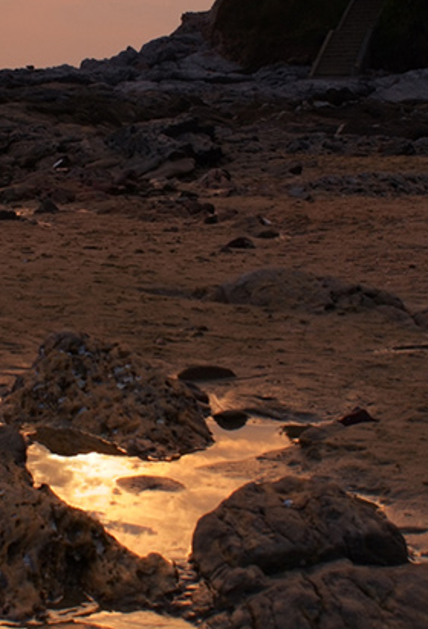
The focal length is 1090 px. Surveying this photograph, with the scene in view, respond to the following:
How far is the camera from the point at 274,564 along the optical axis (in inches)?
128

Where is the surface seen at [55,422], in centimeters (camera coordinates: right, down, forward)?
(-68, 46, 468)

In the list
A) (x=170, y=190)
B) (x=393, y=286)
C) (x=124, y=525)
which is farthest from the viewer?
(x=170, y=190)

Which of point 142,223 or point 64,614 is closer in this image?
point 64,614

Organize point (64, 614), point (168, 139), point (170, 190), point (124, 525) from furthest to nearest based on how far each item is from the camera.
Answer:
point (168, 139) > point (170, 190) > point (124, 525) > point (64, 614)

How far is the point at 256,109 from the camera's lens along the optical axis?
20418mm

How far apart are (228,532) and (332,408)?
1.74 metres

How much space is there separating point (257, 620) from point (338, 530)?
0.44 m

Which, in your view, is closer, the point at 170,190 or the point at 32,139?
the point at 170,190

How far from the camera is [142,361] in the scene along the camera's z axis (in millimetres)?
4916

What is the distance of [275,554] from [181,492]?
89 cm

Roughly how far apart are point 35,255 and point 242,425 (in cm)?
398

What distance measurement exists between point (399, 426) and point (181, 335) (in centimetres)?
177

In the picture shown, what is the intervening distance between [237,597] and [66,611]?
49 centimetres

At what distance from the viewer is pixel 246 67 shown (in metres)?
31.4

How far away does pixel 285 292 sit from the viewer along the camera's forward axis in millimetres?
6814

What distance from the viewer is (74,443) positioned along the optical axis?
453cm

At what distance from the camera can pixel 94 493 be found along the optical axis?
159 inches

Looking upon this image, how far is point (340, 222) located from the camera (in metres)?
10.2

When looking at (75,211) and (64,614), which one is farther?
(75,211)

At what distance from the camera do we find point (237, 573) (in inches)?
127

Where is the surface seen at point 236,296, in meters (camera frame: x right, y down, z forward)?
(0.14, -0.11, 6.93)

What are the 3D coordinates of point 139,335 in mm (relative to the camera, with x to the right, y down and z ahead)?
(-417, 115, 6143)
